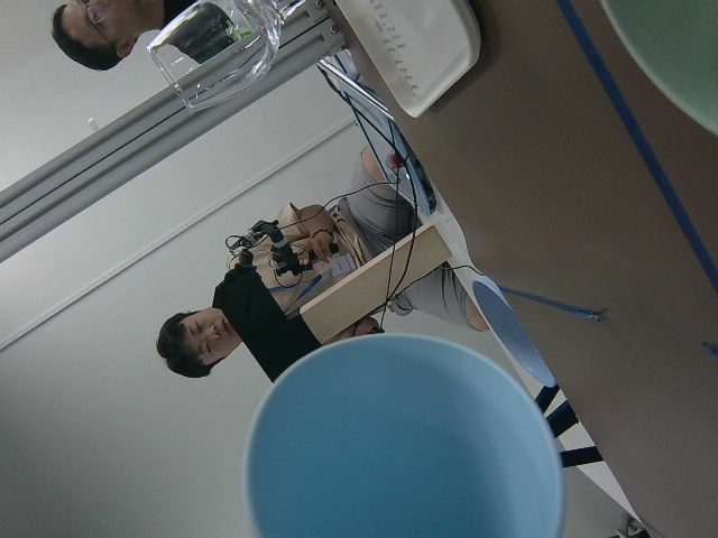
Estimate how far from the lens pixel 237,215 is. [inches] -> 97 in
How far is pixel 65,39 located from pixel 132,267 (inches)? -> 48 in
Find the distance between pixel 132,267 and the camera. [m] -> 2.43 m
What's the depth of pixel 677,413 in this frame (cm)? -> 43 cm
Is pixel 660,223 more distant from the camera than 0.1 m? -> Yes
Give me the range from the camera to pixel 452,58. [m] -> 0.41 m
